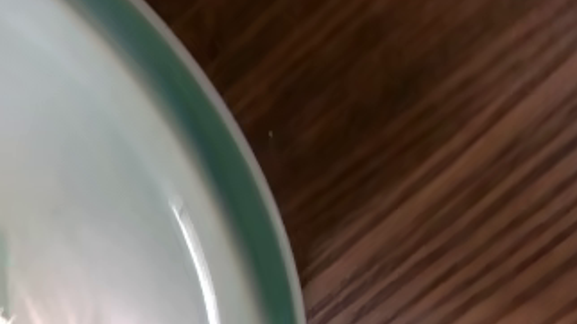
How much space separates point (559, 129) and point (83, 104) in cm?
8.7

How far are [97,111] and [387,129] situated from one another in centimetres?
5.4

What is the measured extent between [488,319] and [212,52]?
77 millimetres

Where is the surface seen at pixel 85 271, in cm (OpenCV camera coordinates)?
(-4.1, 2.2, 11.4)

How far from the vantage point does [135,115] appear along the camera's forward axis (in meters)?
0.10

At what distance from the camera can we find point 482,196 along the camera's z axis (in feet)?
0.37

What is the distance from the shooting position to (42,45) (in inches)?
4.14

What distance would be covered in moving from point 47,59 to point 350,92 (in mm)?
56

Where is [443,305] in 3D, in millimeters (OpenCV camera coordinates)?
(32, 29, 118)

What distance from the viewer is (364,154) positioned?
112 mm

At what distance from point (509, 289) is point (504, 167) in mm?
25

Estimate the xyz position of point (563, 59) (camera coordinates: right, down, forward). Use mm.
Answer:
(49, -18, 105)

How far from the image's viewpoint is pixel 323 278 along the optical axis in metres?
0.12

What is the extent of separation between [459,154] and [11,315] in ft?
0.32

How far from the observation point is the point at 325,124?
11.1 cm

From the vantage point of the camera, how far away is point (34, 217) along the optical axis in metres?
0.11

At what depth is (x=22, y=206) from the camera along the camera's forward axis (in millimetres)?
114

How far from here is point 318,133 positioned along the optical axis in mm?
111
